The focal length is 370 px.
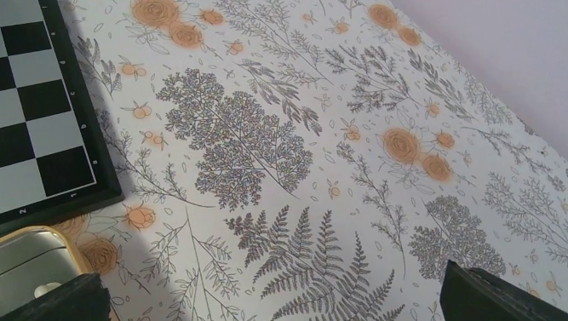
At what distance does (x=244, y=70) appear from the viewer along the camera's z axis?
0.358 meters

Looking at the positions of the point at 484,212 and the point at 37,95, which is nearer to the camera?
the point at 37,95

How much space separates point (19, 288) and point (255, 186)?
0.176m

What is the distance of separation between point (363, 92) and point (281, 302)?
226 millimetres

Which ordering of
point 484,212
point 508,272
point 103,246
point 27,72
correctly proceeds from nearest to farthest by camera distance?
point 103,246
point 27,72
point 508,272
point 484,212

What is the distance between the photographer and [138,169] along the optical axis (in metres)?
0.287

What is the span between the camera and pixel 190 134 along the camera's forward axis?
0.312 metres

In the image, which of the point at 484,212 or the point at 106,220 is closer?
the point at 106,220

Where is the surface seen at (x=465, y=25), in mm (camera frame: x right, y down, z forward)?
(208, -156, 423)

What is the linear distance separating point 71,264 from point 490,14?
459 millimetres

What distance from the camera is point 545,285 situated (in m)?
0.337

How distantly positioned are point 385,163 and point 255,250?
0.498 feet

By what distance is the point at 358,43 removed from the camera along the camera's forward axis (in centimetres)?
41.6

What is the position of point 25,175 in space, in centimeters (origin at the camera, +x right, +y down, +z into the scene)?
(-17.9, 1.1, 24.7)

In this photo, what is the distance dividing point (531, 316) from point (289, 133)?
0.279m

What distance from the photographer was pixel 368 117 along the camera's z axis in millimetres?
371

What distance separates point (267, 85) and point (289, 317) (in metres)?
0.209

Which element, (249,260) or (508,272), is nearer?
(249,260)

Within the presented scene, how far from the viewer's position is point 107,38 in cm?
33.3

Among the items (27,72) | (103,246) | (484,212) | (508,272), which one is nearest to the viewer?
(103,246)

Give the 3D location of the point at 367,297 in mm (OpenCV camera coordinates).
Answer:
(66, 109, 290)

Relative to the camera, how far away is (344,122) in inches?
14.20

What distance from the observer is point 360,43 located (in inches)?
16.42
